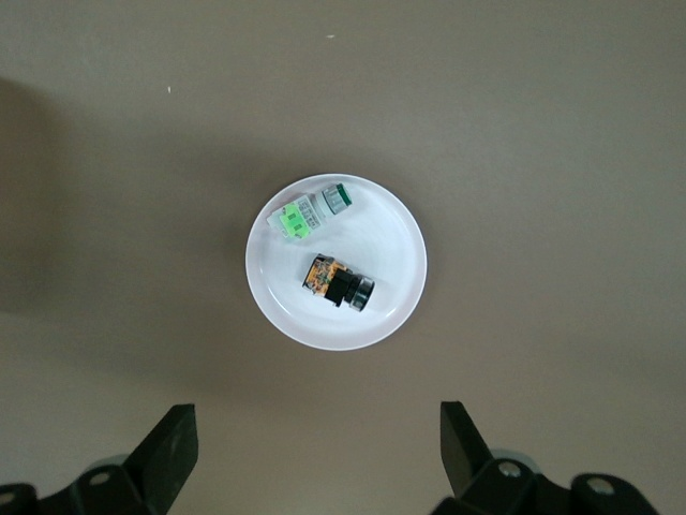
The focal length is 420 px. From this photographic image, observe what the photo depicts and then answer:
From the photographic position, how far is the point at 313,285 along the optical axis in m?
0.42

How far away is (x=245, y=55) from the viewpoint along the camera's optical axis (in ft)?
1.30

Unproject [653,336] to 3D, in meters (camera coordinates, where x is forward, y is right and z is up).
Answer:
(0.433, 0.325, -0.081)

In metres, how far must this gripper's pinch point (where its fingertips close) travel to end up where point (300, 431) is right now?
0.36

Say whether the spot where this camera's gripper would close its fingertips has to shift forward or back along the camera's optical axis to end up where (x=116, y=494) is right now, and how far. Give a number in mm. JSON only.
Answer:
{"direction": "back", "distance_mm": 67}

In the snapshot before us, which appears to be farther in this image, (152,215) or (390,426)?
(390,426)

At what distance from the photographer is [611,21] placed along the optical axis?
1.214ft

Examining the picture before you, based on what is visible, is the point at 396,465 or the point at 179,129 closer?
the point at 179,129

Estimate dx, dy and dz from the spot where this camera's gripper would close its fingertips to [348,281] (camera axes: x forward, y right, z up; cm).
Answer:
(25.1, 1.4, 3.7)

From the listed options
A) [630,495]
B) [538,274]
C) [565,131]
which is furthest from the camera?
[538,274]

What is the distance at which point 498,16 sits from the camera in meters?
0.38

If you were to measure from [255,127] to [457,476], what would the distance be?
1.212 ft

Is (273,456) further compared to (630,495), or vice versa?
(273,456)

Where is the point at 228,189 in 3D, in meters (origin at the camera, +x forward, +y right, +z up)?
(0.429, -0.121, 0.072)

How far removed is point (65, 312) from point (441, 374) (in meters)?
0.43

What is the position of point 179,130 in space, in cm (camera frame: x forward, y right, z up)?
(41.8, -16.8, 13.1)

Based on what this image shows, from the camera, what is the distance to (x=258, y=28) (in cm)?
39.1

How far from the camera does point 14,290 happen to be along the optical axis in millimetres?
473

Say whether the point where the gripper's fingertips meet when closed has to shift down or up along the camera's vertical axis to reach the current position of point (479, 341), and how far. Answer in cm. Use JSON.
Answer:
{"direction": "down", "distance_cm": 3.0}

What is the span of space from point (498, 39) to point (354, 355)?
347 millimetres

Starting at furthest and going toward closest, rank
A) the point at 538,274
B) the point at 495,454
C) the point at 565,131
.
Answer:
the point at 495,454 → the point at 538,274 → the point at 565,131

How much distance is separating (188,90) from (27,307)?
0.32 meters

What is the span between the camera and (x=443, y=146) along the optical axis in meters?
0.41

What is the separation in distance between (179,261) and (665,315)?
517 millimetres

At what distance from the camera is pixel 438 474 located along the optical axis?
1.608ft

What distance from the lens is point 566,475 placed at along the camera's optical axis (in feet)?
1.57

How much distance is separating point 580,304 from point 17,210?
0.61 m
